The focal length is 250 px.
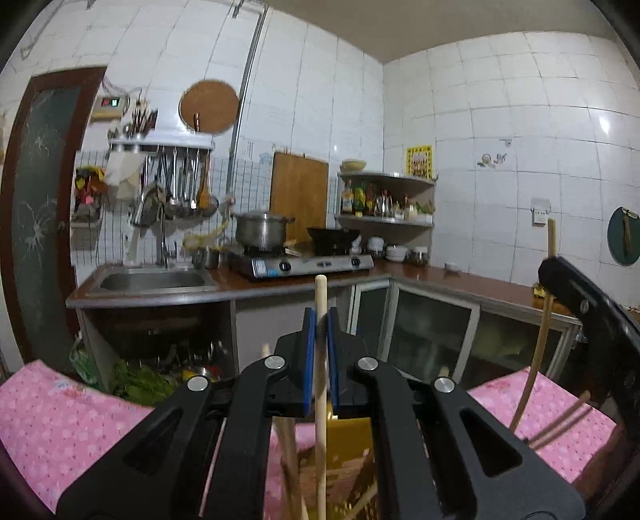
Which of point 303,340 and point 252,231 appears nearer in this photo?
point 303,340

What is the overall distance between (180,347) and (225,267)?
482 millimetres

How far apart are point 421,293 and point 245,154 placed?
4.152 ft

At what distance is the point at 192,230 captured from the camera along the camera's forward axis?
1.196m

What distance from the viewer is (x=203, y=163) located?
1.150 metres

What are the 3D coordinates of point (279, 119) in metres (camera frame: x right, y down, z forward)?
(-0.261, -0.883, 1.424)

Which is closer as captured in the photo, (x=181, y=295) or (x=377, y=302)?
(x=181, y=295)

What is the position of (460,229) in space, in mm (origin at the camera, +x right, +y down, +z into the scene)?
(1001, -184, 1559)

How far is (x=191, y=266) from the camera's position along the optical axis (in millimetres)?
1128

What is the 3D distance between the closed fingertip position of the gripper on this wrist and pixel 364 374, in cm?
5.9

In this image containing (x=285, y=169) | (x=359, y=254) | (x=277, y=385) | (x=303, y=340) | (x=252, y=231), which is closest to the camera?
(x=277, y=385)

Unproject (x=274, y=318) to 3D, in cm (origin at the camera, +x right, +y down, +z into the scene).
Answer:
(-19.2, 26.4, 100.4)

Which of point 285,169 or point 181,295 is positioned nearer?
point 181,295

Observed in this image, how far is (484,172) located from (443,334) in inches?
44.57

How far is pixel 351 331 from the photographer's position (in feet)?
4.083

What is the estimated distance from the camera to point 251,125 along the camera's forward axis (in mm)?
1317

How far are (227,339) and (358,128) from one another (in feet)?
5.980

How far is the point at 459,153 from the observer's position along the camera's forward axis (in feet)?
4.948

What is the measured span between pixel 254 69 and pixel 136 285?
1.439 metres

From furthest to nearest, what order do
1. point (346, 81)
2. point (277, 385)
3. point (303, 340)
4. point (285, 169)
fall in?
point (346, 81)
point (285, 169)
point (303, 340)
point (277, 385)

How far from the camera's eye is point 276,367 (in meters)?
0.077

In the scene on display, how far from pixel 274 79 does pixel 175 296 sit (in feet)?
4.833

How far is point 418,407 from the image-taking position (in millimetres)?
62

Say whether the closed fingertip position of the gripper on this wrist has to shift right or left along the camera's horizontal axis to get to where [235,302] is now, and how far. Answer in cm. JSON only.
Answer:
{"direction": "left", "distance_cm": 30.4}

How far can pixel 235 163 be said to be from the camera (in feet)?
4.264

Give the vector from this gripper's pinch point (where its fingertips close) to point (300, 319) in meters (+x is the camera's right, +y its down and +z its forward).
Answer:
(-0.087, 0.259, 0.967)

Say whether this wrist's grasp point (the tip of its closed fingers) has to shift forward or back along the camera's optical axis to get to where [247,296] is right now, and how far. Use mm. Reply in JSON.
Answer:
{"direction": "forward", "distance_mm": 720}
